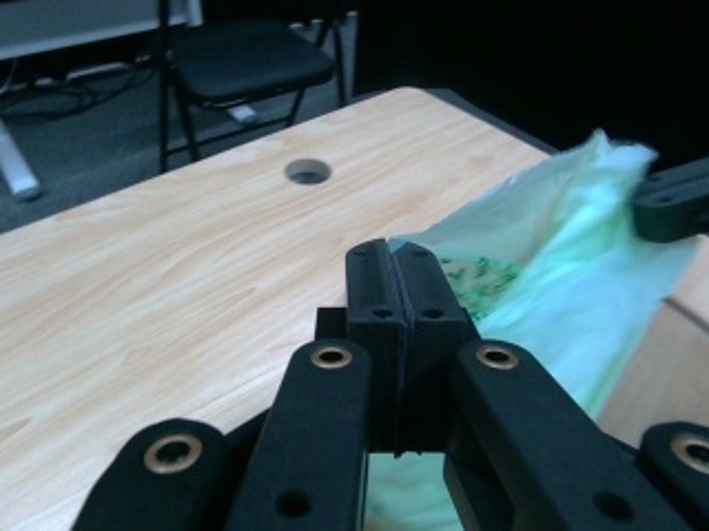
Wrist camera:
### What's the z-distance of the spot at pixel (413, 49) from the camera?
about 1.324 metres

### What's the distance to the spot at pixel (311, 80) from the camera position?
about 1.117 metres

### The spot at pixel (311, 80) and the spot at pixel (413, 49): distance?
about 0.371 metres

### Can you estimate how far the spot at pixel (424, 436) is from the spot at pixel (639, 302)?
about 0.123 metres

### Depth reading at the spot at pixel (424, 198)?
about 0.496 metres

### From the camera, how far is the spot at pixel (424, 436)?
about 0.084 metres

### How far from the camera would you say the spot at pixel (639, 302) is?
about 0.169 metres

### Please tell me the depth of the spot at pixel (111, 452) as seen from the camera.
about 0.289 metres

